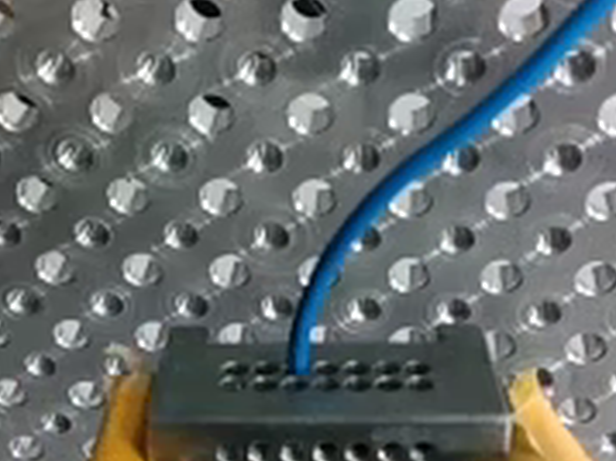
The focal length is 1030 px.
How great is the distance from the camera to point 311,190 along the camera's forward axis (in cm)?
21.8

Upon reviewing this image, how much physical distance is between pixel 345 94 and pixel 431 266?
4.6 cm

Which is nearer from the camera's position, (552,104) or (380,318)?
(552,104)

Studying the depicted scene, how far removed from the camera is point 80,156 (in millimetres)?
218

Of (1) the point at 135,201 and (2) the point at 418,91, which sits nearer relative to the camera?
(2) the point at 418,91

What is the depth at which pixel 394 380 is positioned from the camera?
13.3cm

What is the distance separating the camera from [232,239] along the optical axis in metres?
0.23

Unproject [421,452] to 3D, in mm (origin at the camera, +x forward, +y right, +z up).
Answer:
(129, 14, -28)

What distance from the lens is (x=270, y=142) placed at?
0.695 feet

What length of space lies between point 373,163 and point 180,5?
50mm

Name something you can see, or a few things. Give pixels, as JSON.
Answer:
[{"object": "blue cable", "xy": [476, 118]}]

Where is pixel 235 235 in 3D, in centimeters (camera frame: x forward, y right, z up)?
(22.6, -1.6, -0.1)

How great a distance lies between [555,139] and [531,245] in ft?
0.09

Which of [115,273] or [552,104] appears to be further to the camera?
[115,273]

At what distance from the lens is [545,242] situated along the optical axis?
222 mm

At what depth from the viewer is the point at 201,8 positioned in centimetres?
19.6

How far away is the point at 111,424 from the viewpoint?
0.14 m
